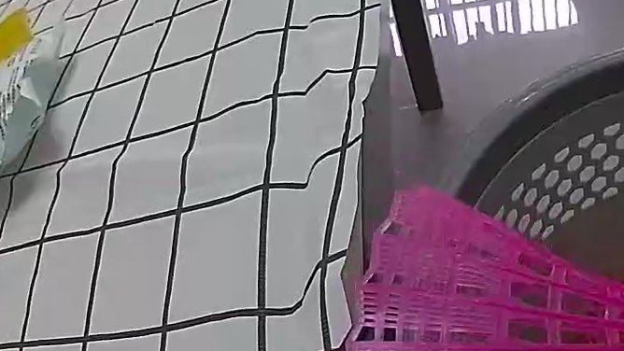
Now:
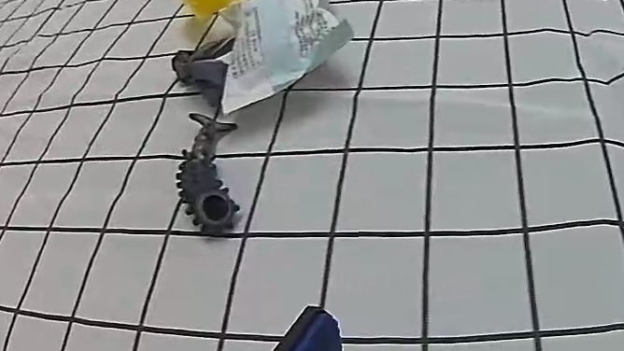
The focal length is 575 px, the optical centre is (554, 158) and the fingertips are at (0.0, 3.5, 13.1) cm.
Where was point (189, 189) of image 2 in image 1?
out of view
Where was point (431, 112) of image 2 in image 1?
[112, 178]
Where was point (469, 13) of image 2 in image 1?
[191, 30]
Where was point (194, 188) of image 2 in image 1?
out of view
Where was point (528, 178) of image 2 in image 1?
[180, 255]
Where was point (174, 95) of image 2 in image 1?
out of view
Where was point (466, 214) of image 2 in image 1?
[118, 311]
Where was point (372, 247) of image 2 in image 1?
out of view
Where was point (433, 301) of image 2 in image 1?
out of view
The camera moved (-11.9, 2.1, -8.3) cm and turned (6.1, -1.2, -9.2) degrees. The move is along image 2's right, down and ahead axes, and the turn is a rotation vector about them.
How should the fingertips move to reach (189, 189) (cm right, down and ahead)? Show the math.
Match in image 1: out of view, so can't triangulate
Estimated depth ~ 20.9 cm
Right of the camera ~ -15.6 cm
Down from the camera ~ 1.3 cm
Offset = (right, down, depth) - fingertips = (-15.6, 1.3, 20.9) - (0.0, 3.5, 13.1) = (-15.6, -2.2, 7.8) cm
Would closing now pinch that exact spot? no
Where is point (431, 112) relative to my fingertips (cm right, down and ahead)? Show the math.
Match in image 1: (112, 178)
Lens distortion: too large to triangulate
Estimated depth ~ 27.3 cm
Right of the camera ~ -6.0 cm
Down from the camera ~ -2.2 cm
Offset = (right, down, depth) - fingertips = (-6.0, -2.2, 27.3) - (0.0, 3.5, 13.1) = (-6.0, -5.7, 14.2) cm
Would closing now pinch that exact spot? no
